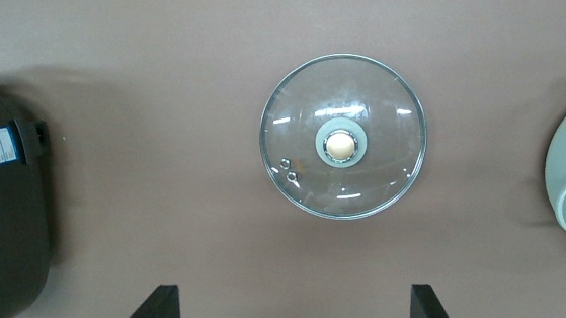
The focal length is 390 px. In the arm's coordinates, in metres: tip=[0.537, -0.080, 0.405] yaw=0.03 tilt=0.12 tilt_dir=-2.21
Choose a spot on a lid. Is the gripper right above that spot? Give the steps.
Lid: pixel (343, 136)
Spot straight below the gripper: (334, 140)
Gap right in the image ≈ 0.013 m
Gap up in the image ≈ 0.006 m
Image right, in the arm's axes = (cos(yaw), sin(yaw)) = (cos(0.03), sin(0.03)) = (1.000, 0.030)
Image up, in the arm's axes = (-sin(yaw), cos(yaw)) = (-0.030, 1.000)
Move = gap right × image right + gap up × image up = 0.013 × (1.000, 0.030) + 0.006 × (-0.030, 1.000) = (0.013, 0.006) m
Target = tip + move = (0.537, -0.080) + (0.013, 0.006) = (0.550, -0.074) m
Distance to move = √(0.013² + 0.006²) = 0.014 m
Lined up (within 0.02 m)? 0.014 < 0.02, so yes
